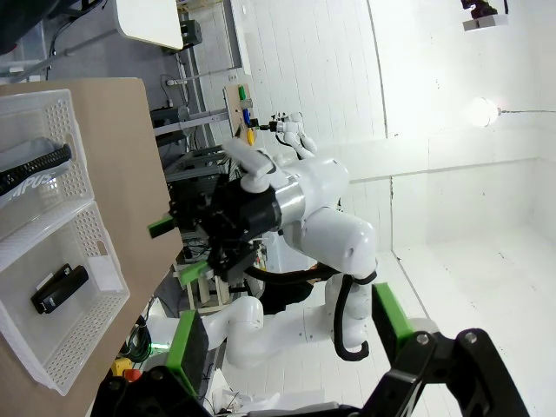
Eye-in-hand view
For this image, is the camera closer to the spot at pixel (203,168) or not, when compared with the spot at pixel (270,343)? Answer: No.
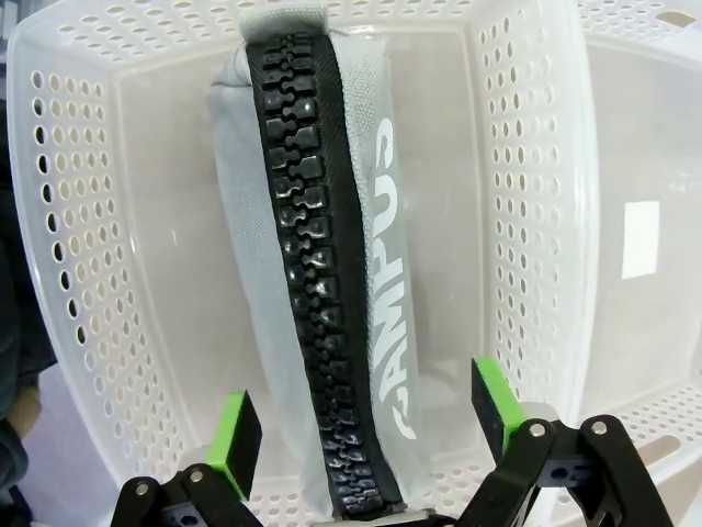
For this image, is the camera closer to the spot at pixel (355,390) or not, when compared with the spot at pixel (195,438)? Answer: Yes.
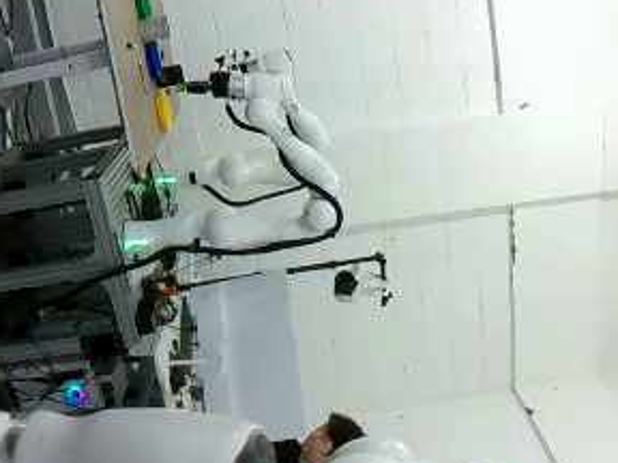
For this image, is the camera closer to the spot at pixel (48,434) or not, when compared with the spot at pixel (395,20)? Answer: Yes.
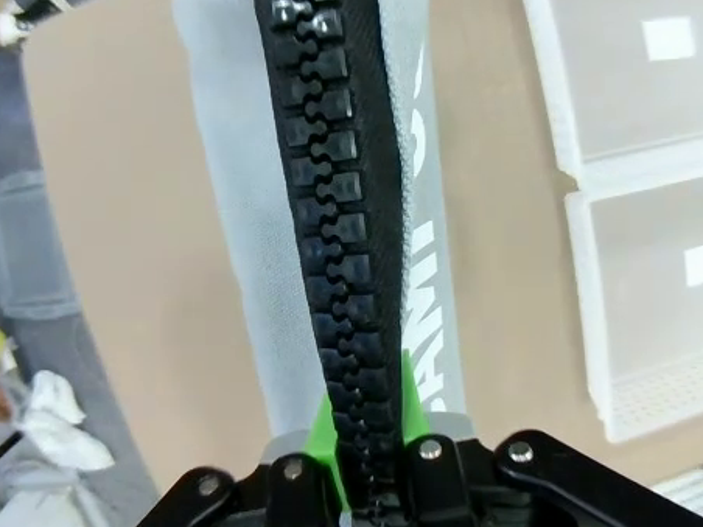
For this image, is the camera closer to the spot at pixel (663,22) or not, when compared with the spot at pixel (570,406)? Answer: Yes.
